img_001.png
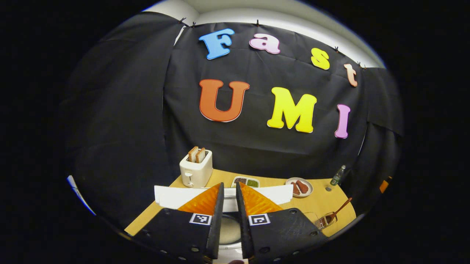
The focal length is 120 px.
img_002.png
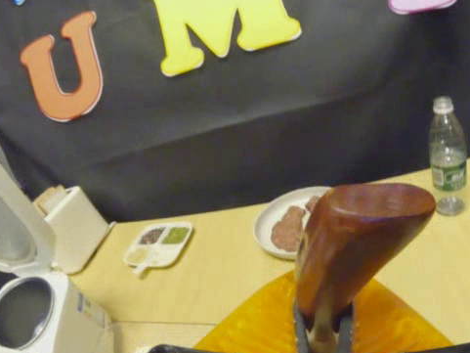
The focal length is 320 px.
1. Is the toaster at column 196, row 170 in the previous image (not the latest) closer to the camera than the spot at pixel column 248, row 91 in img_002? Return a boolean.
True
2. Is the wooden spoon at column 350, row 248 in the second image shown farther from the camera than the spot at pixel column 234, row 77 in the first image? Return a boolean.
False
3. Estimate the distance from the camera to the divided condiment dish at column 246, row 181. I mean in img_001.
~59.8 cm
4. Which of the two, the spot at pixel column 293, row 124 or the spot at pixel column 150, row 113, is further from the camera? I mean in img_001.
The spot at pixel column 293, row 124
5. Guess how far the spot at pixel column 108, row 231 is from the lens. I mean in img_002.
~85.9 cm
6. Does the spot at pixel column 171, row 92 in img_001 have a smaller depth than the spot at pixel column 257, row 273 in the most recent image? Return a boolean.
False
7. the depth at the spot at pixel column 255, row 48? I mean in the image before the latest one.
~57.1 cm
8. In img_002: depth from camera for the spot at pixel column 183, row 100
~76.1 cm
